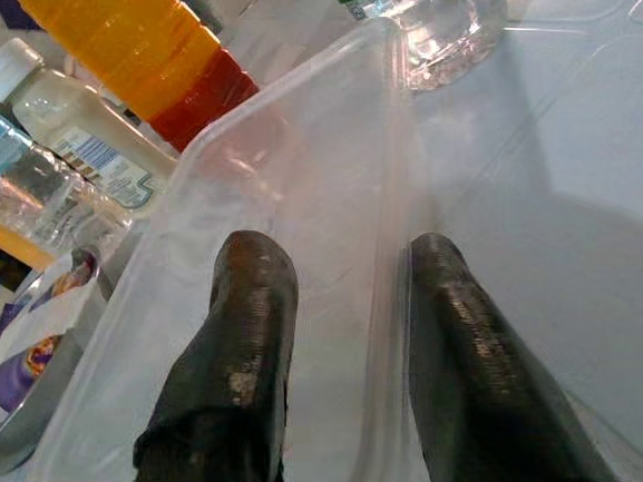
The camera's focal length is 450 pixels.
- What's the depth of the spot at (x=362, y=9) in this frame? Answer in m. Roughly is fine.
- 0.18 m
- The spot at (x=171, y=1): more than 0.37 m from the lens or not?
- no
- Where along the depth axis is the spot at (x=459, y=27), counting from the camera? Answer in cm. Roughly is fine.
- 17 cm
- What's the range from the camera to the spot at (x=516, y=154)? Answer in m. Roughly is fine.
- 0.13 m
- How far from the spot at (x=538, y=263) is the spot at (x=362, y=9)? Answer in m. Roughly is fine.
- 0.13 m
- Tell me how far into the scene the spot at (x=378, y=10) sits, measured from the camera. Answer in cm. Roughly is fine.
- 17 cm
